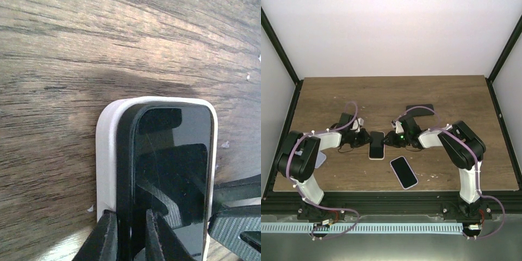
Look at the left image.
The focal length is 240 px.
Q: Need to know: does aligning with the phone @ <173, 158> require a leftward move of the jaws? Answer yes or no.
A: no
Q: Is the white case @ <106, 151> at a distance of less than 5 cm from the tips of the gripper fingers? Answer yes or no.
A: yes
